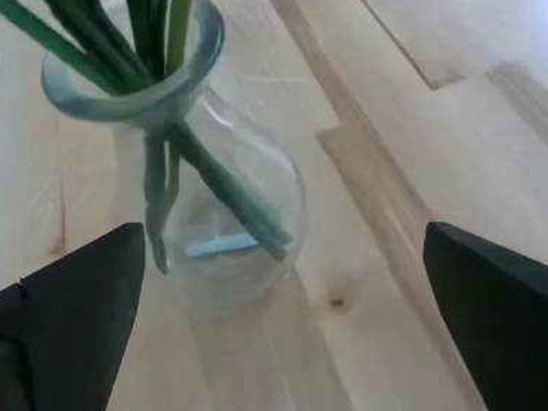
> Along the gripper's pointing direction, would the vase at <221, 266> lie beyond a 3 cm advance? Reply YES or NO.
YES
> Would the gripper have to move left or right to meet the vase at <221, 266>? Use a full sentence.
The vase at <221, 266> is positioned to the gripper's left.
